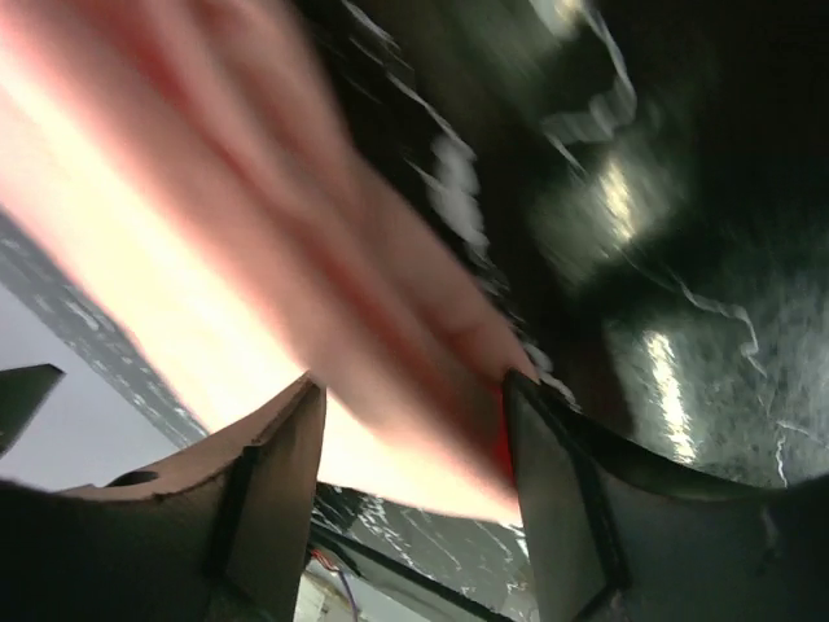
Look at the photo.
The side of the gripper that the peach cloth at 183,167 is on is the left.
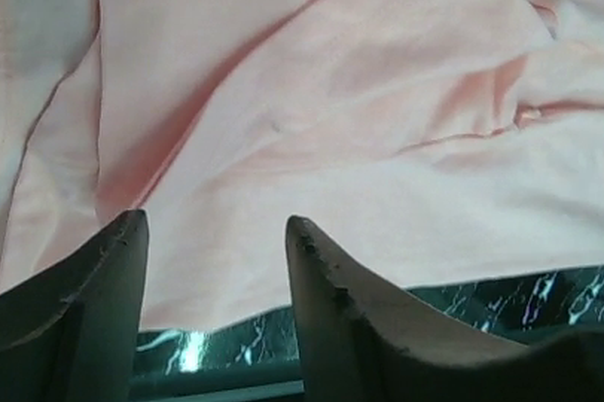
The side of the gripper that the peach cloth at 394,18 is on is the right.
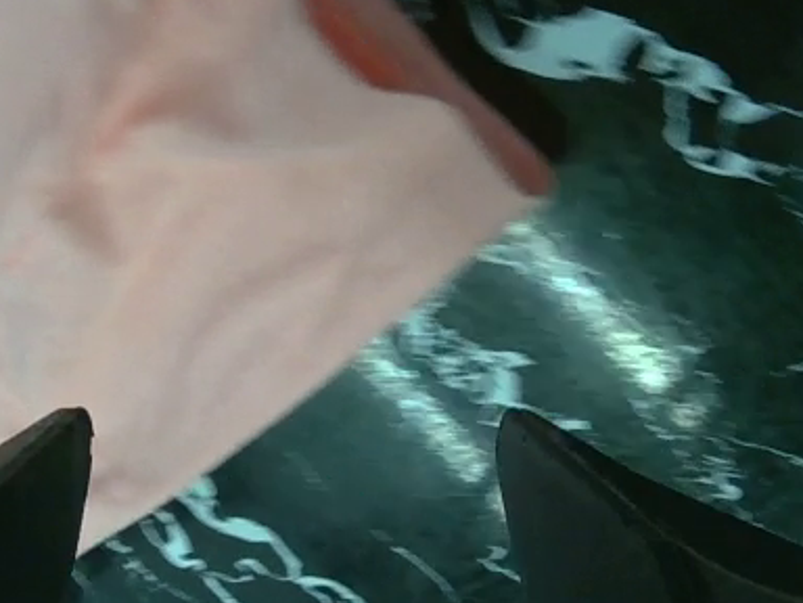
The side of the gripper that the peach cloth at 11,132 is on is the left.
